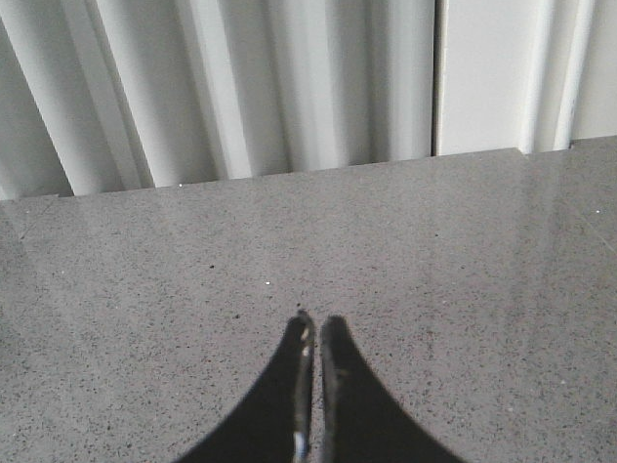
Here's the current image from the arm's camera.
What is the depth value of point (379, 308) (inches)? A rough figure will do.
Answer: ~18 inches
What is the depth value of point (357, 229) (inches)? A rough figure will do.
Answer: ~22 inches
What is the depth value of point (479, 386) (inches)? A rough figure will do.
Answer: ~14 inches
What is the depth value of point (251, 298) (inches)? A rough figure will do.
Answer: ~19 inches
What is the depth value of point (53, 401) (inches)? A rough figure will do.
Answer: ~16 inches
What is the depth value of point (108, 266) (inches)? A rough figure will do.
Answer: ~22 inches
